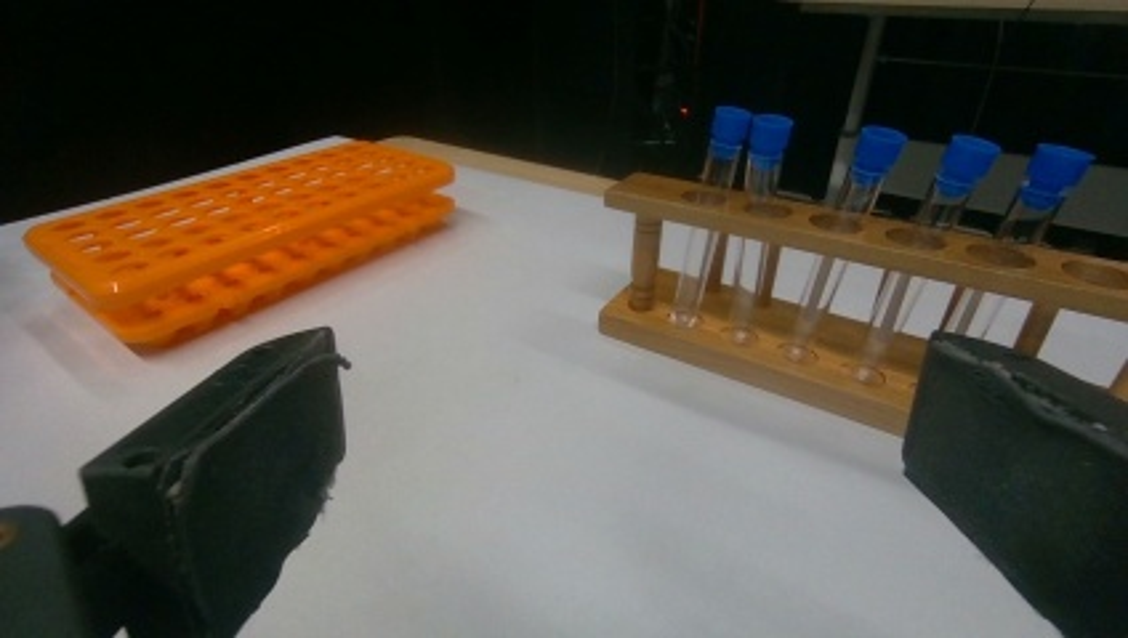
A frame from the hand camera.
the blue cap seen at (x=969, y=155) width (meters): 0.015
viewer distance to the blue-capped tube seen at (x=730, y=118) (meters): 0.252
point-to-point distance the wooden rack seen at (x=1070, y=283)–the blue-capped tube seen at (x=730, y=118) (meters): 0.140
